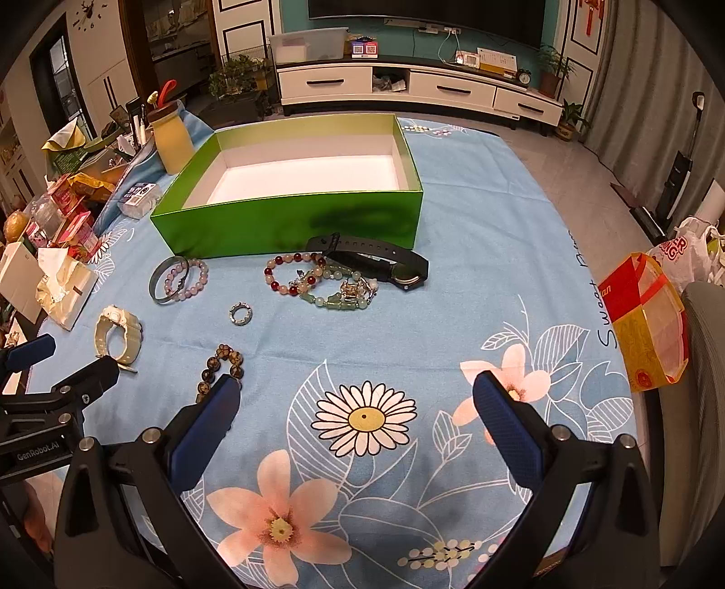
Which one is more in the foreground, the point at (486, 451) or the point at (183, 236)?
The point at (486, 451).

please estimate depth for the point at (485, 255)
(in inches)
About 11 inches.

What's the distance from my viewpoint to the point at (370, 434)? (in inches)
About 7 inches.

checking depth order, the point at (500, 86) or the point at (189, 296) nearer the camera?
The point at (189, 296).

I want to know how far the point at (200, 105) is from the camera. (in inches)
About 84 inches.

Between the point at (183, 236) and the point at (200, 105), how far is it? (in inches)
About 124 inches.

